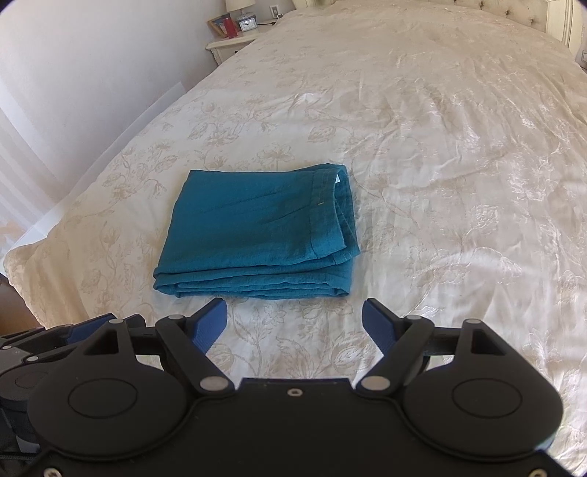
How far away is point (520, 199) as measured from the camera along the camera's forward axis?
1.160 ft

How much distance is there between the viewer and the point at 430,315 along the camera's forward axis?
0.306 metres

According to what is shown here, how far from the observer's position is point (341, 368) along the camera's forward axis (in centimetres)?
29.8

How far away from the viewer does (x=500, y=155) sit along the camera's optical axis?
1.346 feet

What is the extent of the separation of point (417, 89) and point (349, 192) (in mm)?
418

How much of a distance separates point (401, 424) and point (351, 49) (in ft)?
3.378

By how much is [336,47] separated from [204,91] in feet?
1.605

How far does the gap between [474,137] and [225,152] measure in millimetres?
533

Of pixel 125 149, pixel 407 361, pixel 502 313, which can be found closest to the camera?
pixel 407 361

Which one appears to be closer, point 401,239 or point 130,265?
point 401,239

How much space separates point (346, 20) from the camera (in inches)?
37.59

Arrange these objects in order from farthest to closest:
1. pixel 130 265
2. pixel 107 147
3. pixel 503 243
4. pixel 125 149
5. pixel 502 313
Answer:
1. pixel 107 147
2. pixel 125 149
3. pixel 130 265
4. pixel 503 243
5. pixel 502 313

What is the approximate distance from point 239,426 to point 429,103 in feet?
2.246

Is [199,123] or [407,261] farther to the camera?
[199,123]

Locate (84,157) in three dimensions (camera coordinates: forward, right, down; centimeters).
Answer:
(104.3, -108.4, -44.6)

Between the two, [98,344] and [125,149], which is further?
[125,149]

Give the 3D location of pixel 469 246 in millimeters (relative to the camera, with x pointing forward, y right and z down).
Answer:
(340, 250, 2)

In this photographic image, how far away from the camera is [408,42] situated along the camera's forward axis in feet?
2.525

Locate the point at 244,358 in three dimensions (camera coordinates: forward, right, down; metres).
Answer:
(0.332, -0.067, 0.149)

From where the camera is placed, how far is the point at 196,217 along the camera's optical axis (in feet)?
1.473

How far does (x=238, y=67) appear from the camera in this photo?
2.716 feet

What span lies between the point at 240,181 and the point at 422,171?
0.313 m

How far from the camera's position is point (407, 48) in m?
0.734
